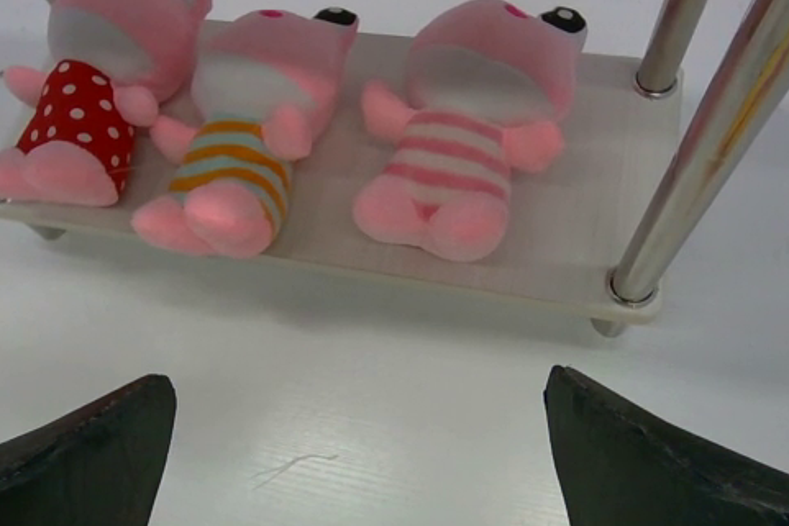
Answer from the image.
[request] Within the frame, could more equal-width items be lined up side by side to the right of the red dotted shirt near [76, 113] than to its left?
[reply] yes
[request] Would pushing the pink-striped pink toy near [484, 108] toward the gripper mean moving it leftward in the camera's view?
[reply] yes
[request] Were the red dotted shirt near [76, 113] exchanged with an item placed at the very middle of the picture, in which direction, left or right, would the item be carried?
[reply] left
